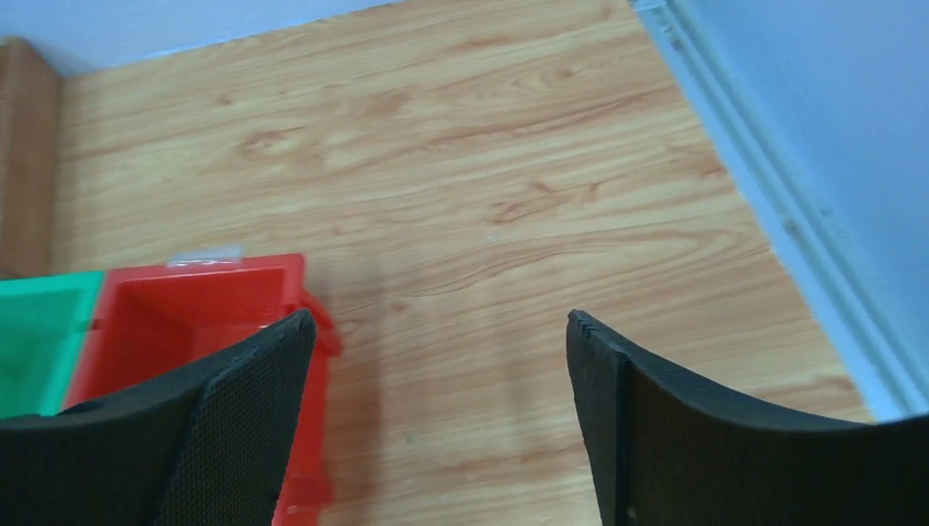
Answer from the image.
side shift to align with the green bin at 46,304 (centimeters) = 24.7 left
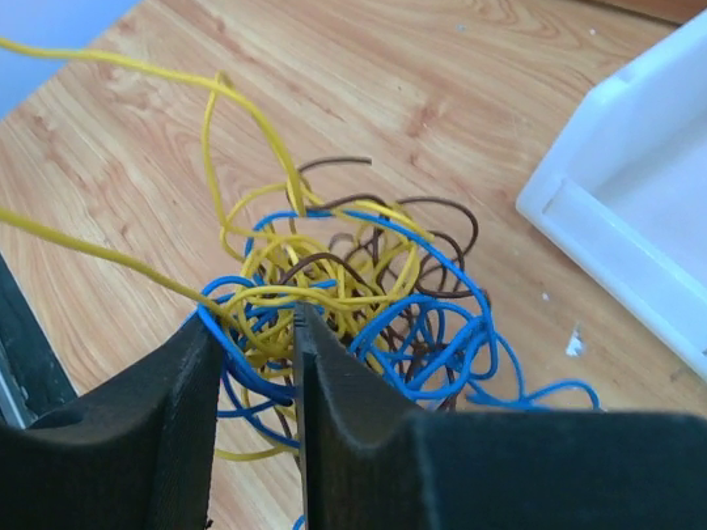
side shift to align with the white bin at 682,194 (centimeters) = 21.2 right
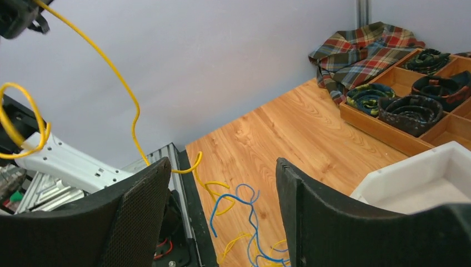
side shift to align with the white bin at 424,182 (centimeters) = 33.6 right
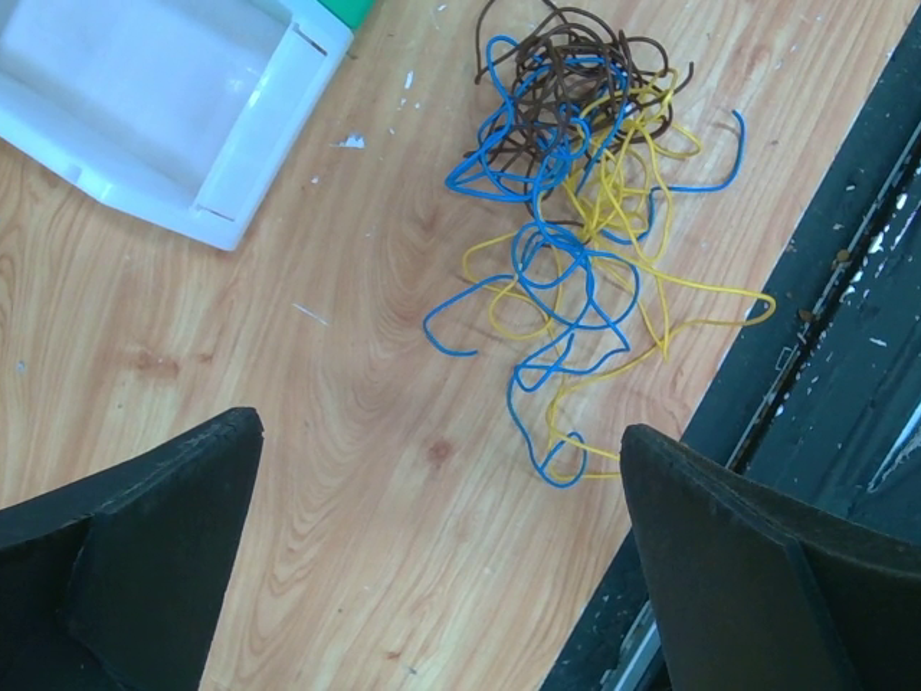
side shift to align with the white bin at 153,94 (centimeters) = 15.5 left
